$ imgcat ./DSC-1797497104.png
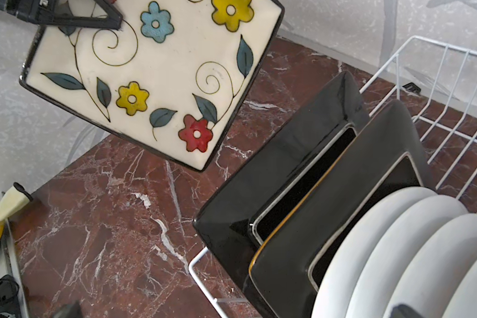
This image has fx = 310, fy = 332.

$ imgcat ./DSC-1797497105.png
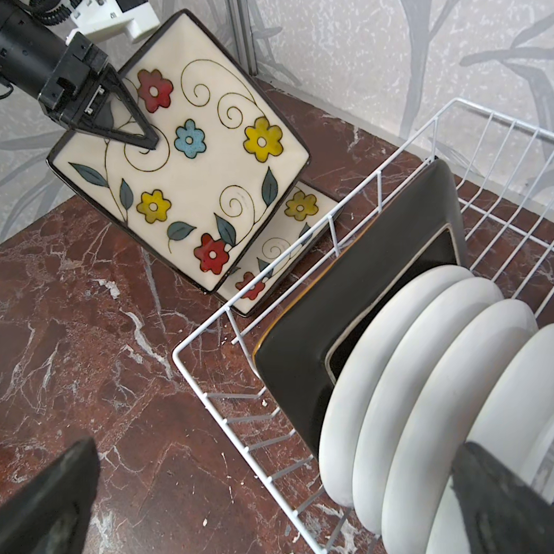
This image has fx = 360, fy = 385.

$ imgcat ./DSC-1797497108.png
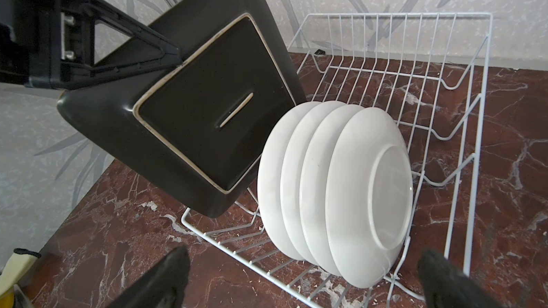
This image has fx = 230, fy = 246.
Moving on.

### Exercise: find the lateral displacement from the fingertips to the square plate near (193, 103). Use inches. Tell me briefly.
3.9 inches to the left.

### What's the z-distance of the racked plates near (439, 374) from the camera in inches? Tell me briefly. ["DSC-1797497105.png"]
Maybe 8.3 inches.

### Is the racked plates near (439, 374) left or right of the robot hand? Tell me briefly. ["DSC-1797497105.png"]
Should be right.

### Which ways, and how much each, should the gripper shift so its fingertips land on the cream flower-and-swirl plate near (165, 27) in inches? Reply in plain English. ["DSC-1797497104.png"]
To get to the cream flower-and-swirl plate near (165, 27): 2.6 inches to the left, 1.6 inches up and 11.4 inches forward.

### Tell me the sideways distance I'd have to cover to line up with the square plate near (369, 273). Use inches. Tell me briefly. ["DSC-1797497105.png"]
Close to 2.6 inches to the right.

